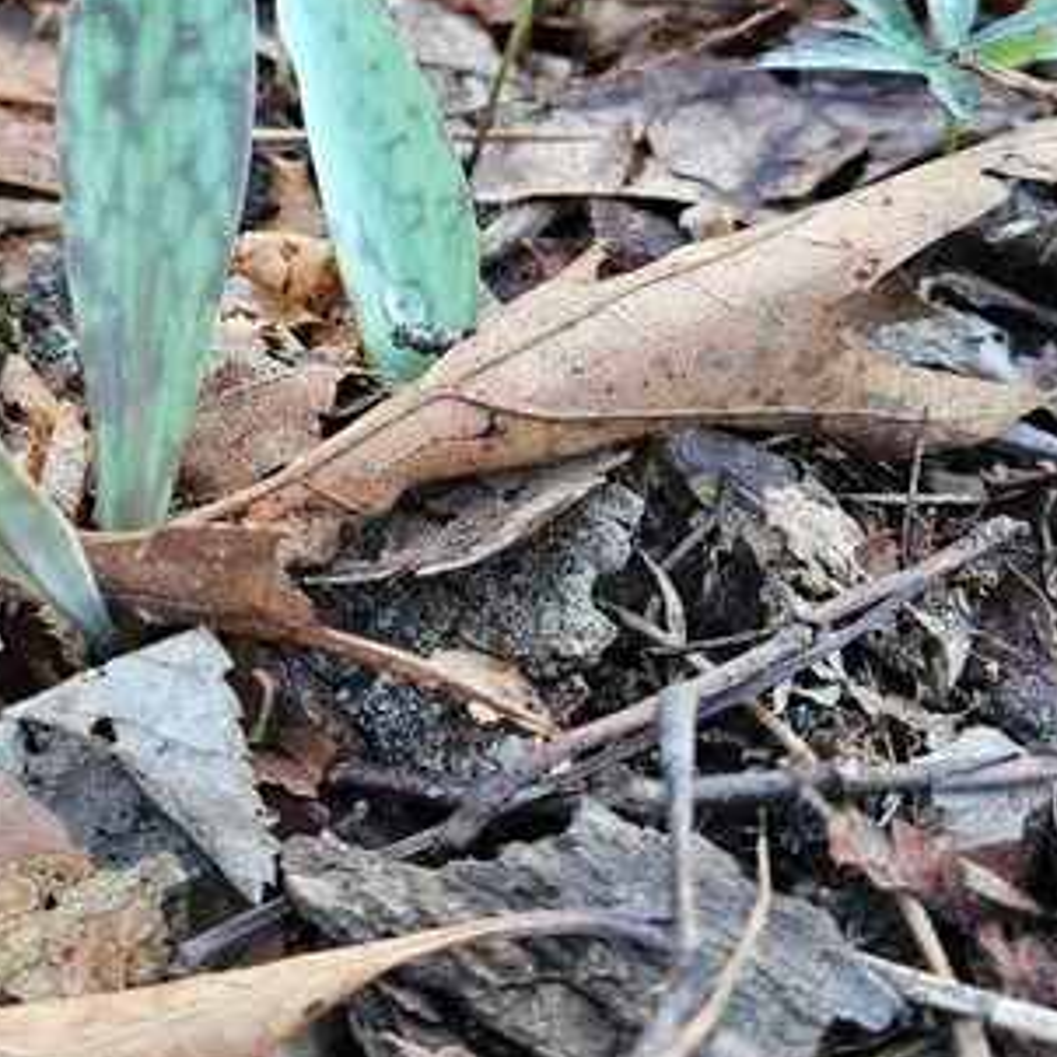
### What's the z-distance of the curled dry leaf at (x=715, y=334) from the camera in millimeters? No need to be exact.
412

### which one closer to camera, the green leaflet at (x=152, y=131) or point (x=873, y=131)?
green leaflet at (x=152, y=131)

### Find the depth of point (x=229, y=757). (Unit: millimeters) No need to be exact.
380

